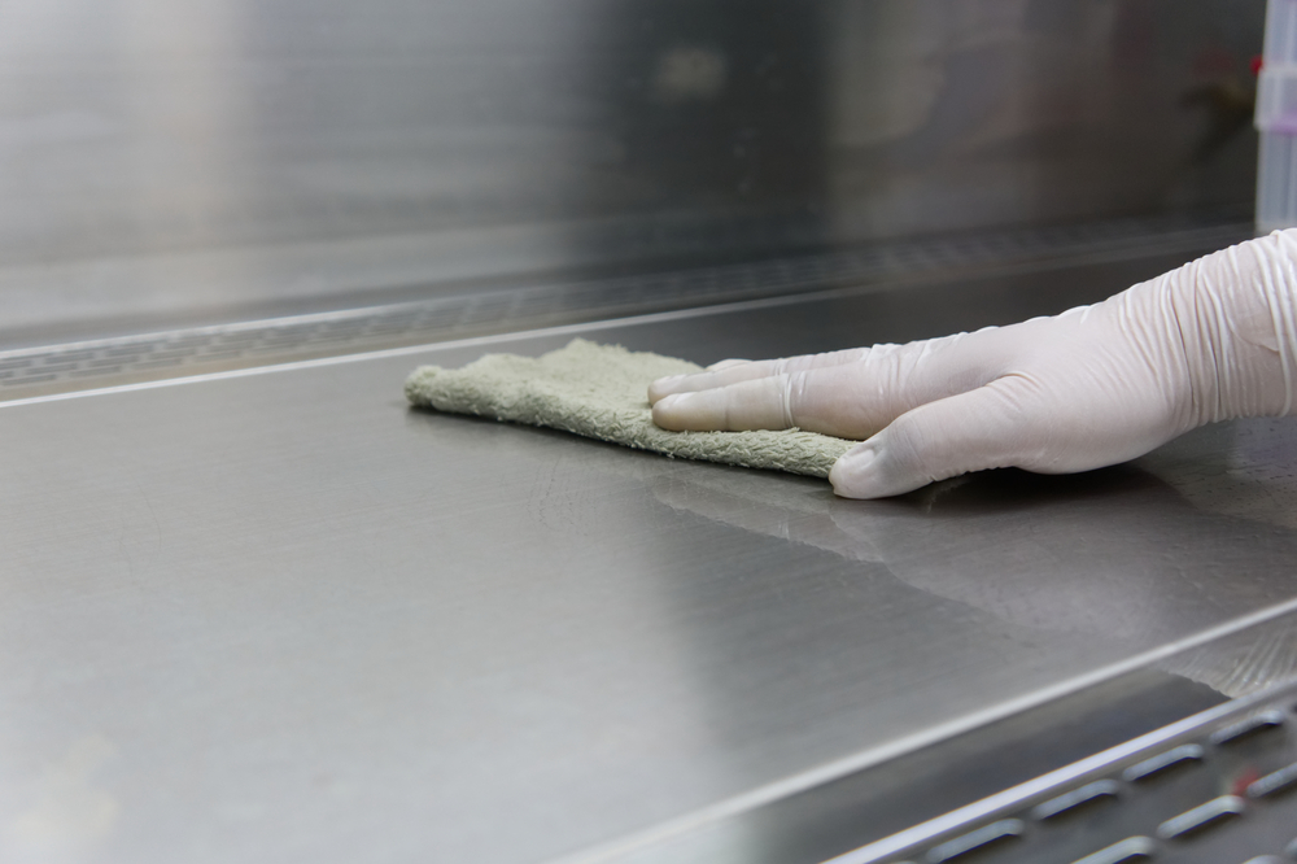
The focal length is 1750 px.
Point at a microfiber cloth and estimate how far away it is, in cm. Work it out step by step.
Location: (607, 405)
Edges: (420, 366), (844, 452)
Size in pixels = √((844 - 420)² + (452 - 366)²) = 433 px
Real size ≈ 13.0 cm
Distance = focal length · real size / size in pixels = 1750 · 13.0 / 433 = 52.5 cm
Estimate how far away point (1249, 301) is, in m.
0.446
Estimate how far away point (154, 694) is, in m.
0.367
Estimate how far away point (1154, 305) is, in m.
0.457
